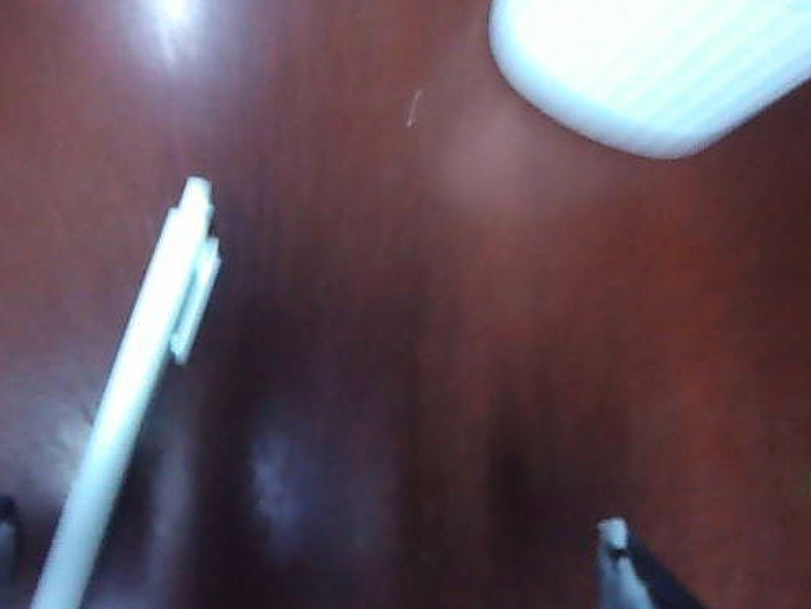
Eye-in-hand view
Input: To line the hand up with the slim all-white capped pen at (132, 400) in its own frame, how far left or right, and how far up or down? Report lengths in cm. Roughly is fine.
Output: It's 5 cm to the left and 4 cm down.
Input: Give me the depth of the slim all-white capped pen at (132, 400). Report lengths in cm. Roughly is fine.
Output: Somewhere near 17 cm.
